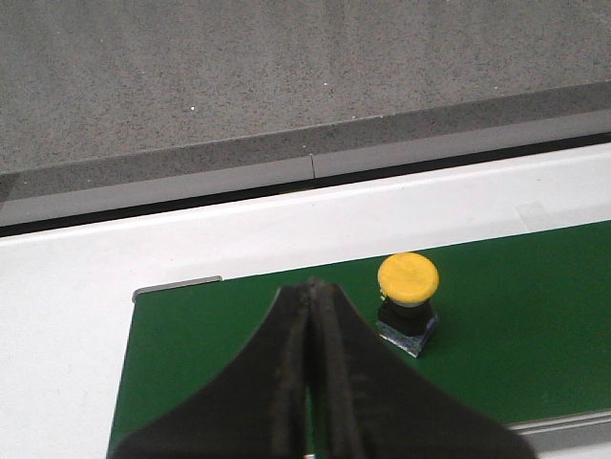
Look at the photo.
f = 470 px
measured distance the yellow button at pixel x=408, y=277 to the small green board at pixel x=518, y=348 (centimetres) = 11.5
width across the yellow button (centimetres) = 3.6
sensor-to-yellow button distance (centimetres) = 28.8
